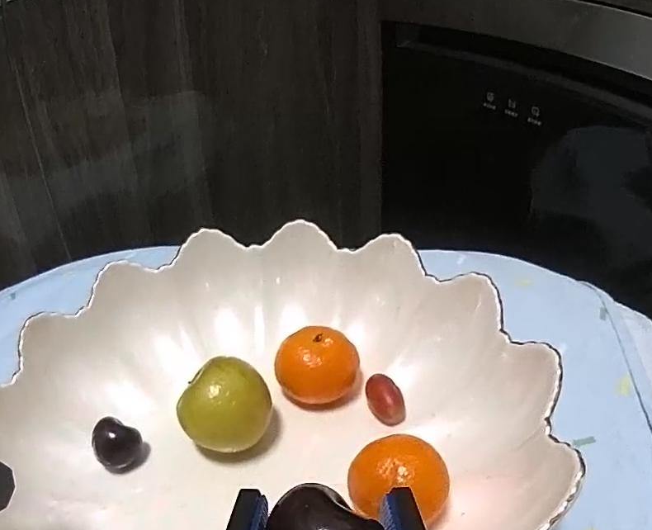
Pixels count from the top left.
**How far back from the lens is point <229, 461> in millimeters? Answer in JSON.**
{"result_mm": 245}

**From the camera, how far is point <384, 182> in millimeters? Answer in JSON.**
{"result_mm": 664}

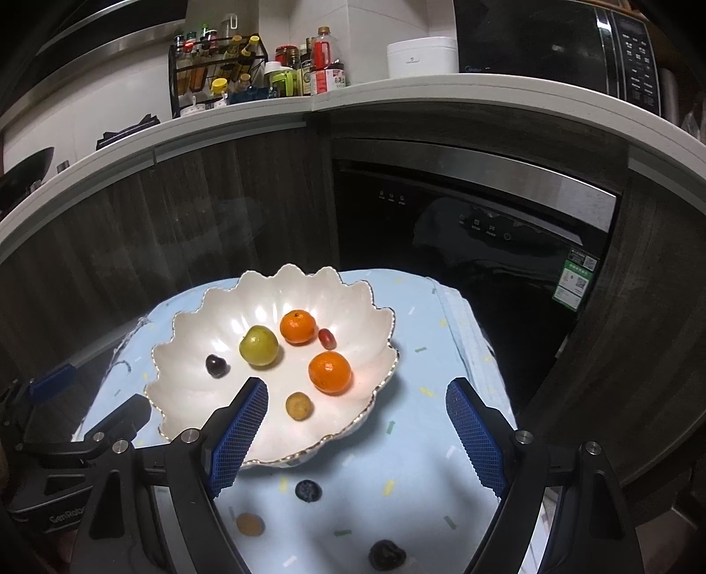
**How far back from the lens is point <272, 405> in millimeters? Answer in JSON.**
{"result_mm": 273}

**From the camera, how far is point <343, 414> in millimeters? Answer in JSON.**
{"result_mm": 250}

